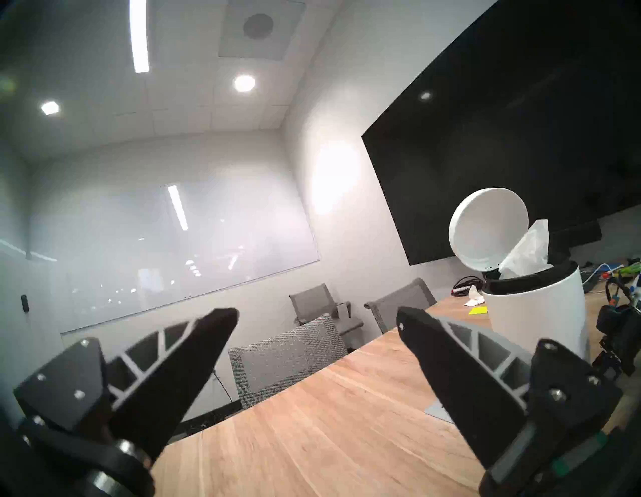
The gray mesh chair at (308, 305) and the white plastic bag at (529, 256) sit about 234.4 cm from each other.
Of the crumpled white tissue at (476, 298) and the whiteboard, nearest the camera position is the crumpled white tissue.
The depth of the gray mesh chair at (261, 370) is 89.7 cm.
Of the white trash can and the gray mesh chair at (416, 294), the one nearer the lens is the white trash can.
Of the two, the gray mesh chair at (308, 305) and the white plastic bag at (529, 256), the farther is the gray mesh chair.
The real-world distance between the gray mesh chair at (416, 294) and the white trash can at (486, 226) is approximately 93.9 cm.
